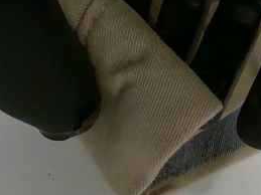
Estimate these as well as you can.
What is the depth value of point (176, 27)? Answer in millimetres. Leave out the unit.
137
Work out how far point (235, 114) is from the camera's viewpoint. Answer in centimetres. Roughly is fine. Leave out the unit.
16
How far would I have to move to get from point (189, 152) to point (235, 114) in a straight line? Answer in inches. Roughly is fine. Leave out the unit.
1
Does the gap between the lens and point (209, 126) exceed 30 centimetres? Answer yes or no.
no
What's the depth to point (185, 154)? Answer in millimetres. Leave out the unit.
142
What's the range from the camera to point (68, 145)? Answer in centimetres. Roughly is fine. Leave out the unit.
13
